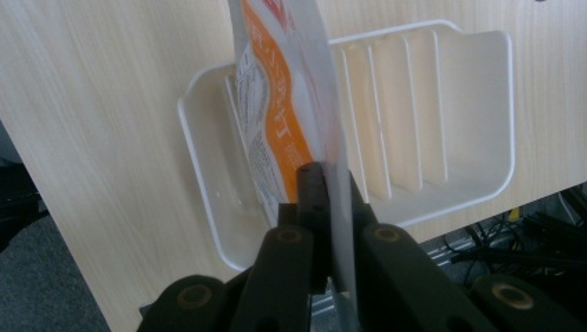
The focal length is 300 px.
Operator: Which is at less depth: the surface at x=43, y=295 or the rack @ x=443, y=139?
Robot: the rack @ x=443, y=139
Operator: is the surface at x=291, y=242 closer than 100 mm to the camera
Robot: yep
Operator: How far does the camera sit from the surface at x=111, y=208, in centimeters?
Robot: approximately 26.9 cm
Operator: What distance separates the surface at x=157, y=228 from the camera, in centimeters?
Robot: approximately 28.2 cm
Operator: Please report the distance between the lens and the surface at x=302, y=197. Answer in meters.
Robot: approximately 0.089 m
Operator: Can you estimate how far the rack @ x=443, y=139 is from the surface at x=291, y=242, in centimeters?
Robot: approximately 22.8 cm
